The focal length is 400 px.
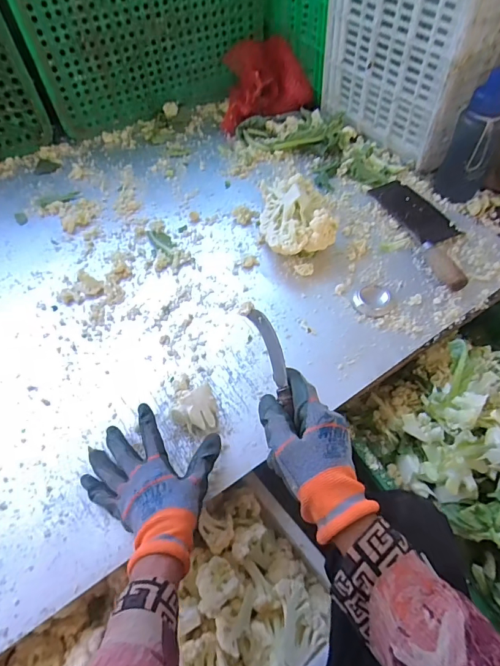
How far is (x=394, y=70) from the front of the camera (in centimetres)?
65.5

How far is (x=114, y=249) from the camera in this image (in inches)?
27.53

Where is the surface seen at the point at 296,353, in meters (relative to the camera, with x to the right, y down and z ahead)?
(0.066, 0.029, 0.574)

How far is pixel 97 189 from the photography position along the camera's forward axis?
779 millimetres

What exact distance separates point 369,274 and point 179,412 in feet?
1.19

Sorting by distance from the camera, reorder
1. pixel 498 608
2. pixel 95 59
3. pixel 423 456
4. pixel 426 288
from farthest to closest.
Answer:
pixel 95 59 → pixel 426 288 → pixel 423 456 → pixel 498 608

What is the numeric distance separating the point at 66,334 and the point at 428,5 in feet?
2.30

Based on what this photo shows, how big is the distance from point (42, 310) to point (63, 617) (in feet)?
1.36

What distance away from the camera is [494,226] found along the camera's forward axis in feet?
2.18

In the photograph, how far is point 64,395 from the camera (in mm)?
551

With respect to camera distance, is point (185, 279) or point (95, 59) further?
point (95, 59)

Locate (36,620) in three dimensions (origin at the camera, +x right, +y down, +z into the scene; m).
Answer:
(-0.218, 0.293, 0.409)

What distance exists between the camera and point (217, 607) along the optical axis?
0.43m

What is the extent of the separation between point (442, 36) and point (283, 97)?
34.8cm

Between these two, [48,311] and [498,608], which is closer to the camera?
[498,608]

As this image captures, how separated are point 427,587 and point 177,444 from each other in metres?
0.31

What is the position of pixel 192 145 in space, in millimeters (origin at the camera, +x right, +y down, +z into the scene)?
(-120, -393, 844)

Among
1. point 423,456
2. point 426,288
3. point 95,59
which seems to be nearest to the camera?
point 423,456

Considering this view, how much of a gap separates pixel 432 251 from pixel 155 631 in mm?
609

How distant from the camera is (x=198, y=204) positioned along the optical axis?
750 millimetres

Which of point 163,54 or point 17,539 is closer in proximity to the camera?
point 17,539

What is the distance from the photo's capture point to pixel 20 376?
0.57 meters

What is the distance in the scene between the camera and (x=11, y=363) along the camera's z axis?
1.909 ft
